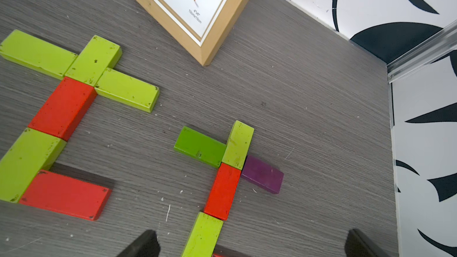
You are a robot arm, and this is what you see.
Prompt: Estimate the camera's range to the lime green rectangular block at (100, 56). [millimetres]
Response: 231

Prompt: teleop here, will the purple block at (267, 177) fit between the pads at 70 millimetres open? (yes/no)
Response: yes

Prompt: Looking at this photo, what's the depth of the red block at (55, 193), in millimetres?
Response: 182

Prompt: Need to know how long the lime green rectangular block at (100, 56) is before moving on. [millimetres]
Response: 57

